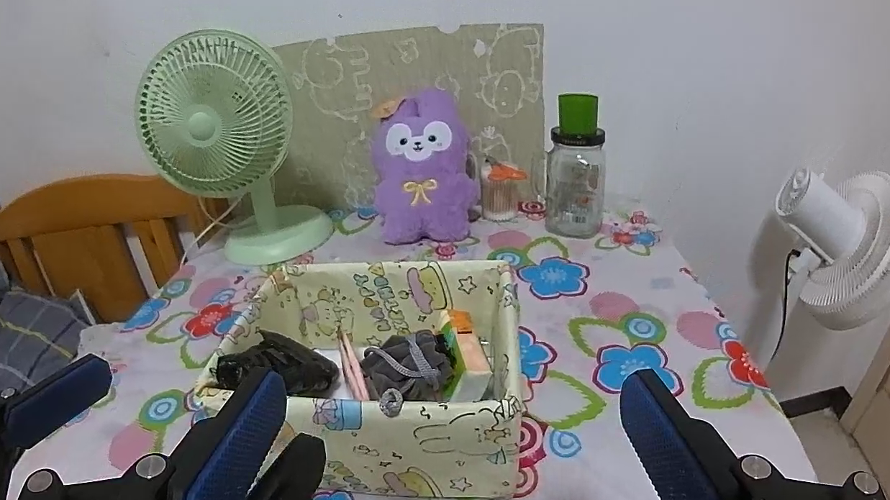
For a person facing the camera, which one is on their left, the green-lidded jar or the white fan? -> The white fan.
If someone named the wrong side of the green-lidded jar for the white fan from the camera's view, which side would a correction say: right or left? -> Right.
